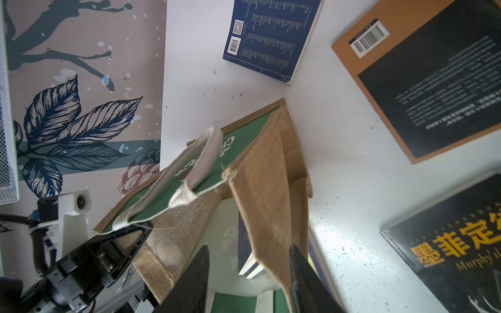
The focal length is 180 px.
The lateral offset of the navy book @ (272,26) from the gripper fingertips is 0.043 m to the right.
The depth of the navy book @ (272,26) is 0.345 m.
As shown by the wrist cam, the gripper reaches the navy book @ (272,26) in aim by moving up.
